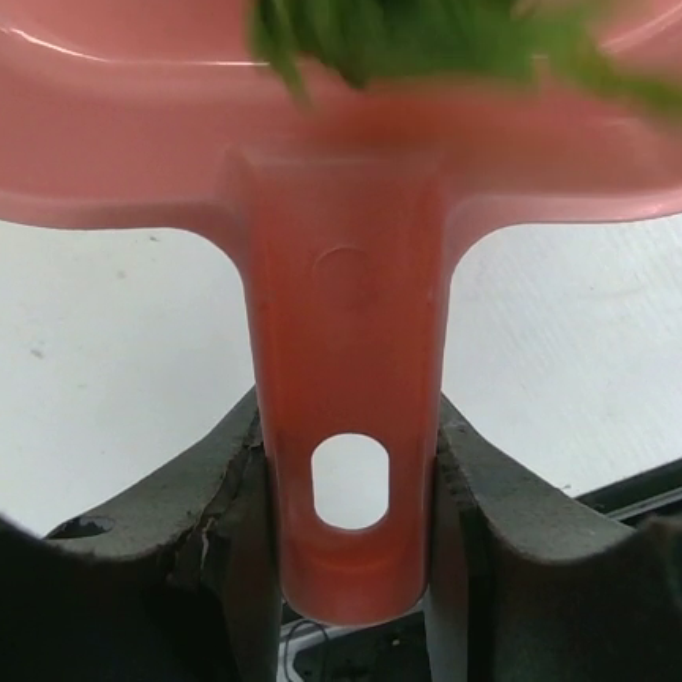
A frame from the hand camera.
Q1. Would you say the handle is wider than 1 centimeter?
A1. yes

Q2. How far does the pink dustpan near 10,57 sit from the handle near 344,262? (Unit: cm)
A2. 5.9

